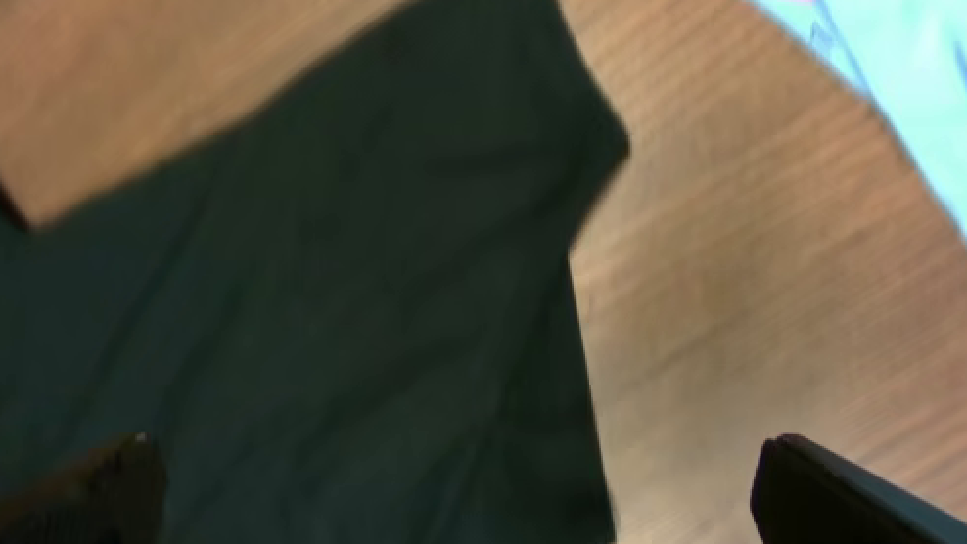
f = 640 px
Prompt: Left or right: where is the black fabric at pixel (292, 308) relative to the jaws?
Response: Left.

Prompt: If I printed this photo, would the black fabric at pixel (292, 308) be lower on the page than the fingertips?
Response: No.

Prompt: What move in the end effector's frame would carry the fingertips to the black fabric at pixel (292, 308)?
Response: Left 10.6 cm, down 13.7 cm, forward 27.1 cm.

